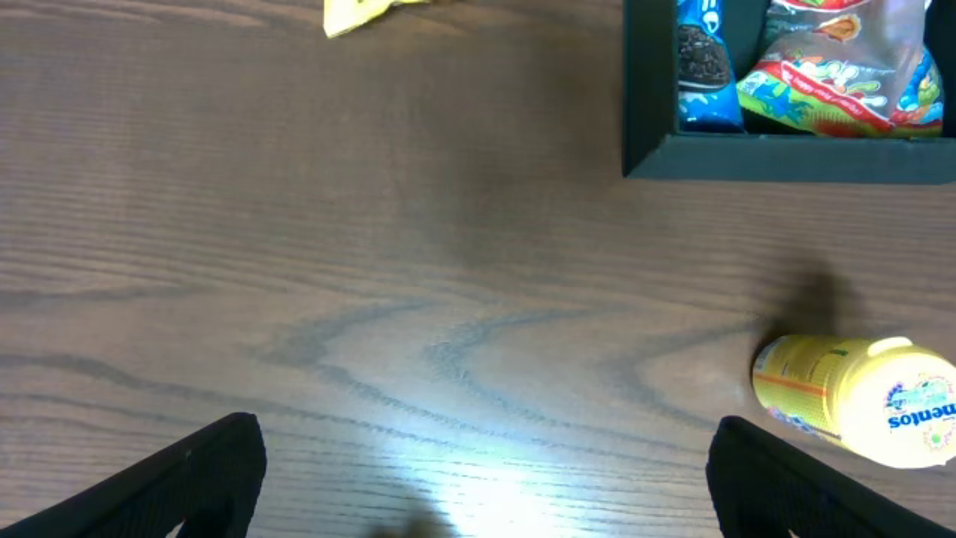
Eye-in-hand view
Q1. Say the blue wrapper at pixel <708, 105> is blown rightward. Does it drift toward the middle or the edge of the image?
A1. the edge

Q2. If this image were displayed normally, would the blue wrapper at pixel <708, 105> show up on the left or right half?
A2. right

